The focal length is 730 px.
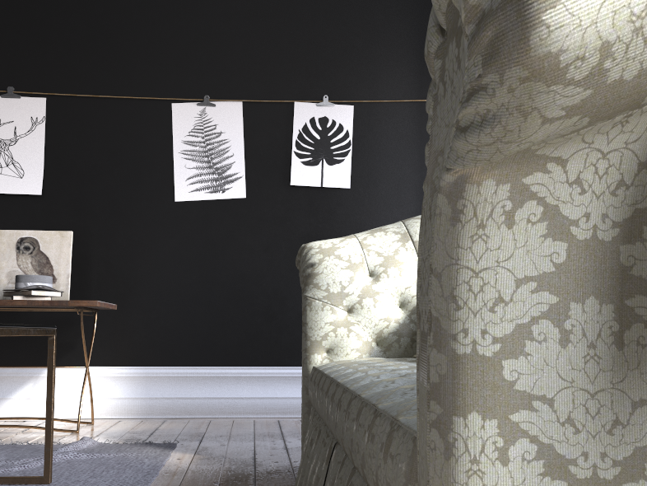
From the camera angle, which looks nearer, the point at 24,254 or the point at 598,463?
the point at 598,463

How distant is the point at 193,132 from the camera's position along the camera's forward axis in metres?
4.88

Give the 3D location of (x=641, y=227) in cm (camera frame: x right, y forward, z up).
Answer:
(32, 74, 2)

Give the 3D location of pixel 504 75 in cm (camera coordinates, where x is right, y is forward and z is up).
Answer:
(15, 59, 13)

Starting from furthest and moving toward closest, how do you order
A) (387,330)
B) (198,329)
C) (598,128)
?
(198,329) → (387,330) → (598,128)

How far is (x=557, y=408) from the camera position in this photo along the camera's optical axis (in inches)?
28.4

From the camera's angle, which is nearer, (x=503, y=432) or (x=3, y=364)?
(x=503, y=432)

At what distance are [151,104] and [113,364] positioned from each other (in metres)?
1.72

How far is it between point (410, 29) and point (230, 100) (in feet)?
4.42

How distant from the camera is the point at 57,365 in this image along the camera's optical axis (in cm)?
461

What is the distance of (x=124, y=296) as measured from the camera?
15.4 feet

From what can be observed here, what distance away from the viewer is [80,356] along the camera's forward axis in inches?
182

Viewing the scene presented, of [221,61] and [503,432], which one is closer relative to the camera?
[503,432]

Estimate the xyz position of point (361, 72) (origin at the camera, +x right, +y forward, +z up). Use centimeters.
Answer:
(26, 504, 116)

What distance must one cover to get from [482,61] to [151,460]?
2772 mm

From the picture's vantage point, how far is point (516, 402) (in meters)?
0.72

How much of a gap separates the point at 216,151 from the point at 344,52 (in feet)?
3.64

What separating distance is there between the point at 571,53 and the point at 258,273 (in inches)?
169

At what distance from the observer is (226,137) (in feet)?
16.1

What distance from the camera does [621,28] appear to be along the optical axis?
57 cm

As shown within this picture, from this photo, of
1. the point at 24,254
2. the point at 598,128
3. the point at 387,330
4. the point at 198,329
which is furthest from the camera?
the point at 198,329

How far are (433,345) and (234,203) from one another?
417 centimetres

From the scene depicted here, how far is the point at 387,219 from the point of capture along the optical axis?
494 cm
